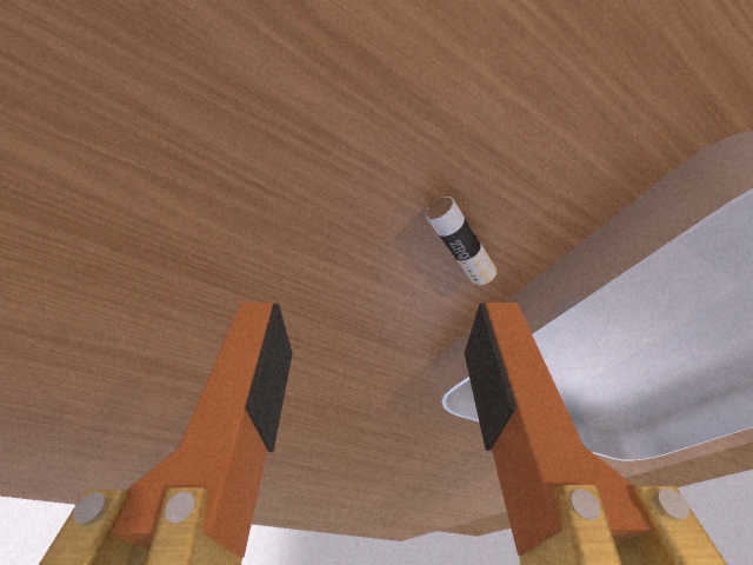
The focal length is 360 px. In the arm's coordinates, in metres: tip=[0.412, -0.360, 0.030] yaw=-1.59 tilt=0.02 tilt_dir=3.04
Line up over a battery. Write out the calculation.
Battery: pixel (460, 240)
Spot straight below the gripper: (376, 151)
Error right in the picture: about 0.050 m
Error up in the picture: about -0.046 m
Picture right, in the arm's axes = (cos(yaw), sin(yaw)) = (cos(-1.59), sin(-1.59)) = (-0.019, -1.000)
Picture up, in the arm's axes = (-sin(yaw), cos(yaw)) = (1.000, -0.019)
Move = error right * picture right + error up * picture up = 0.050 * (-0.019, -1.000) + (-0.046) * (1.000, -0.019) = (-0.047, -0.049) m
Target = tip + move = (0.412, -0.360) + (-0.047, -0.049) = (0.365, -0.409) m
Distance to move = sqrt((-0.047)^2 + (-0.049)^2) = 0.068 m
Lined up already (within 0.02 m)? 0.068 >= 0.02, so no
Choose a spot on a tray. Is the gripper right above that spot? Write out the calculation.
Tray: pixel (654, 323)
Spot straight below the gripper: (376, 151)
Error right in the picture: about 0.229 m
Error up in the picture: about -0.144 m
Picture right, in the arm's axes = (cos(yaw), sin(yaw)) = (cos(-1.59), sin(-1.59)) = (-0.019, -1.000)
Picture up, in the arm's axes = (-sin(yaw), cos(yaw)) = (1.000, -0.019)
Move = error right * picture right + error up * picture up = 0.229 * (-0.019, -1.000) + (-0.144) * (1.000, -0.019) = (-0.148, -0.226) m
Target = tip + move = (0.412, -0.360) + (-0.148, -0.226) = (0.264, -0.586) m
Distance to move = sqrt((-0.148)^2 + (-0.226)^2) = 0.270 m
Lined up (within 0.02 m)? 0.270 >= 0.02, so no
